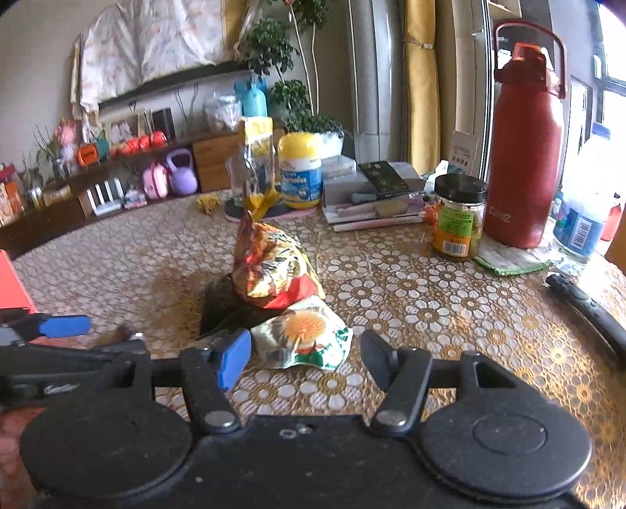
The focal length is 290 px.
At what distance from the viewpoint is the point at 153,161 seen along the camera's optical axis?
1.451 meters

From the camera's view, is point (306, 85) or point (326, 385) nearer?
point (326, 385)

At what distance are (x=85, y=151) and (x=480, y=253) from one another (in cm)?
199.3

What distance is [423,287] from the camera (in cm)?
26.6

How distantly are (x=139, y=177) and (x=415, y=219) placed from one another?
1.719 m

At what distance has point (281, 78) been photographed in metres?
1.387

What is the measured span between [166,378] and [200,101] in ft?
6.160

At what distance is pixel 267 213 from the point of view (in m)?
0.427

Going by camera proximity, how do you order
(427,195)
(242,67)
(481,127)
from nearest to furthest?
(427,195) → (481,127) → (242,67)

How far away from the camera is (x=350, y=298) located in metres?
0.264

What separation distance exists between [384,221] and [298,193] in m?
0.126

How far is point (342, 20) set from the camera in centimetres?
117.3

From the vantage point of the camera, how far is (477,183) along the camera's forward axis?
271 millimetres

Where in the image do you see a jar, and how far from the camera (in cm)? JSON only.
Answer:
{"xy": [460, 215], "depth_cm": 26.6}

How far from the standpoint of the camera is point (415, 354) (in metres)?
0.089

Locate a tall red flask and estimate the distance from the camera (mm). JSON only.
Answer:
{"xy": [526, 149], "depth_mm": 245}

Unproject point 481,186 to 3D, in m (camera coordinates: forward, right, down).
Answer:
(0.263, 0.184, -0.085)

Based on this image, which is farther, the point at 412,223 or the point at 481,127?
the point at 481,127

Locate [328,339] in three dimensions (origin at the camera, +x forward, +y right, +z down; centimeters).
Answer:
(19.5, 1.4, 4.9)
